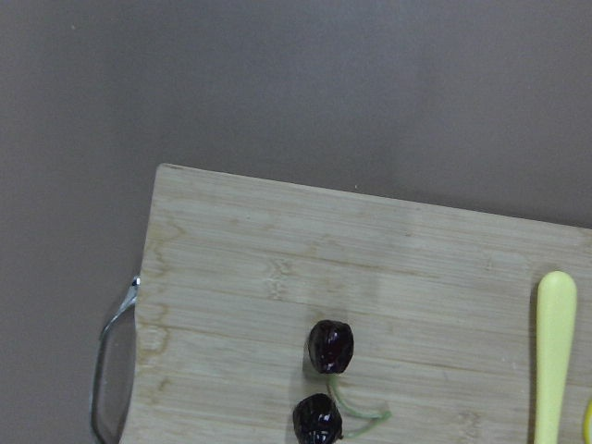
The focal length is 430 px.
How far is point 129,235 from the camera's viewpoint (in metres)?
0.241

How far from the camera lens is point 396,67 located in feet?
0.817

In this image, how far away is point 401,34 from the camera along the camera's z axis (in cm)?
24.9

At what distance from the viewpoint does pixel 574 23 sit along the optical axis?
0.833ft

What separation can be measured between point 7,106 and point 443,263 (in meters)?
0.258

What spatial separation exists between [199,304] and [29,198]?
0.114 metres

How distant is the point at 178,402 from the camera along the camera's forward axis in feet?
0.743

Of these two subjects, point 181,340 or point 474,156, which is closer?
point 181,340

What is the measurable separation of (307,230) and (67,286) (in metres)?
0.139

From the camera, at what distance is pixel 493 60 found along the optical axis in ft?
0.825

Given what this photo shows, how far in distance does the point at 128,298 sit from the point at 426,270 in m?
0.163

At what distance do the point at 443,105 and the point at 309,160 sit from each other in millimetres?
85

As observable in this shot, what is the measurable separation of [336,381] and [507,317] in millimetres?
100

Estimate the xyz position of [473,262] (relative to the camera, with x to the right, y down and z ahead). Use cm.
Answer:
(9.6, 2.3, 23.4)

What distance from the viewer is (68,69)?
0.241m

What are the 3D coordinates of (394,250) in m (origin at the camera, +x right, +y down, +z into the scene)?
(0.053, 0.016, 0.233)

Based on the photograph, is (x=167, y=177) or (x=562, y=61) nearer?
(x=167, y=177)

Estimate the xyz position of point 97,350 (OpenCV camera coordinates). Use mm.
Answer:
(-112, 73, 240)

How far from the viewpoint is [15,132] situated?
0.240 meters

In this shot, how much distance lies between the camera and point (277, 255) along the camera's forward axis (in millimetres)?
230
